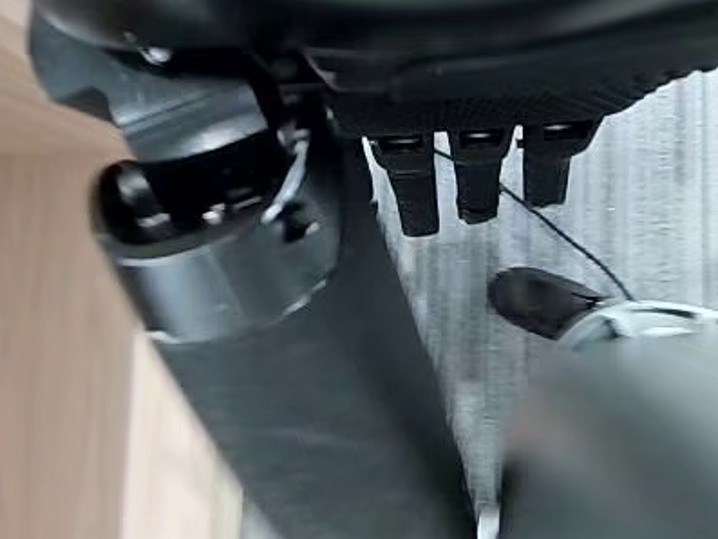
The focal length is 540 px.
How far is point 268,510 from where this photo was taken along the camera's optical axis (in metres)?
0.087

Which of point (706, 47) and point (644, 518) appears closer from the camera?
point (706, 47)

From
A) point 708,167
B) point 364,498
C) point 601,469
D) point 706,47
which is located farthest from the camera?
point 708,167

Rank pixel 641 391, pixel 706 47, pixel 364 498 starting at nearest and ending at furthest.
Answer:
pixel 706 47 < pixel 364 498 < pixel 641 391

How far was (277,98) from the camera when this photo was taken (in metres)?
0.065

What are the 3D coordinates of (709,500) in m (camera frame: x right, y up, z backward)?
(0.066, -0.044, -0.097)

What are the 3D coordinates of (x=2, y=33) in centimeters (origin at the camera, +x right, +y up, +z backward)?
(-20.4, 13.6, -33.7)

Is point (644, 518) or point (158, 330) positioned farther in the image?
point (644, 518)

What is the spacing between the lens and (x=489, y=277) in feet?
1.964

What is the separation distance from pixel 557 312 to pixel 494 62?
0.505 meters

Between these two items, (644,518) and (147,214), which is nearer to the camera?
(147,214)

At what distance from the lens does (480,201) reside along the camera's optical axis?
0.141 metres

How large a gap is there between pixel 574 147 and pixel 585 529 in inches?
3.10

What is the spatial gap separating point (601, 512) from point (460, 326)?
0.499 meters

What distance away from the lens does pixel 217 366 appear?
71 mm

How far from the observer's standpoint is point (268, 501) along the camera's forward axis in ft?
0.283

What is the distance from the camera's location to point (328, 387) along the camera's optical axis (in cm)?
7.6

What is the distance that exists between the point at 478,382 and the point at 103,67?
1.872ft

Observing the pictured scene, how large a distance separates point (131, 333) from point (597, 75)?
0.595 m

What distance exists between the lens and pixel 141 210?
2.82 inches

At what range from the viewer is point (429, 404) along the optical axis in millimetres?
91

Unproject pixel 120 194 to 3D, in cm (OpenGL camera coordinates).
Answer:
(-3.0, 0.9, -7.2)
